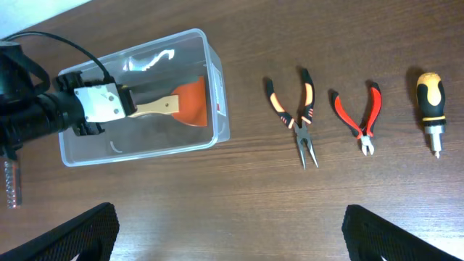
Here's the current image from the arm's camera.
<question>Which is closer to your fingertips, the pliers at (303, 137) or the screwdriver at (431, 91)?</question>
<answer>Weighing the pliers at (303, 137) against the screwdriver, the one closer to the hand is the pliers.</answer>
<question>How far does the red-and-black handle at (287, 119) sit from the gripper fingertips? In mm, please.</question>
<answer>The distance separating the red-and-black handle at (287, 119) from the fingertips is 319 millimetres.</answer>
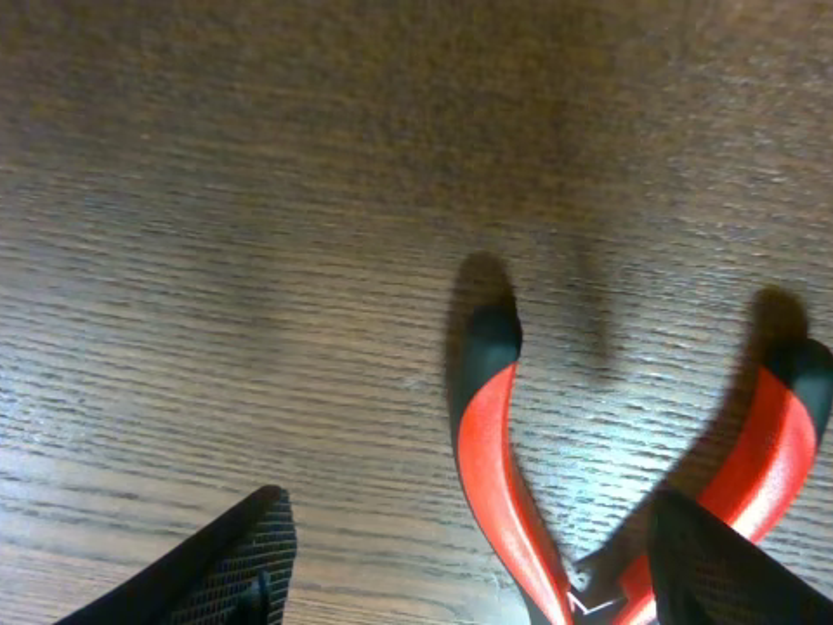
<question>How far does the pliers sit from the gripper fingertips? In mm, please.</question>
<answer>The distance separating the pliers from the fingertips is 55 millimetres.</answer>
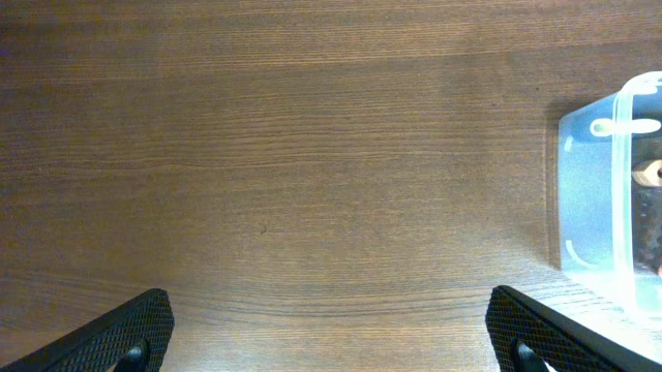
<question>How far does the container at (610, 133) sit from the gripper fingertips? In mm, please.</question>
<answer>The distance separating the container from the fingertips is 271 millimetres.</answer>
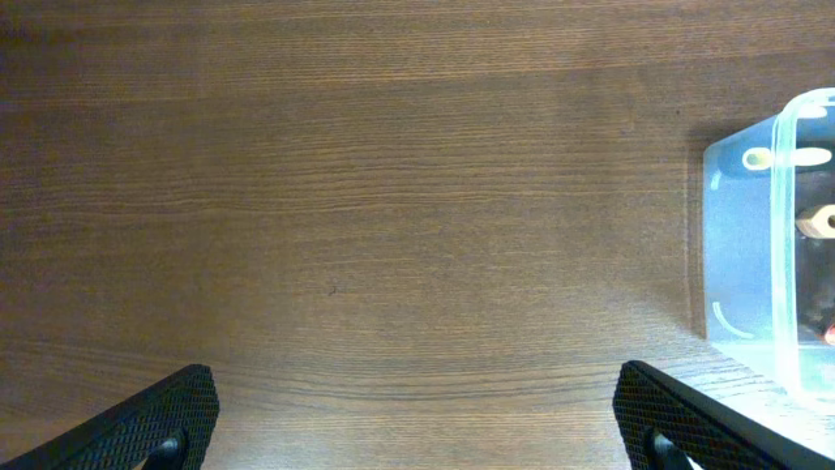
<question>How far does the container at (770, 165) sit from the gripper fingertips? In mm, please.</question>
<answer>The distance separating the container from the fingertips is 271 millimetres.</answer>
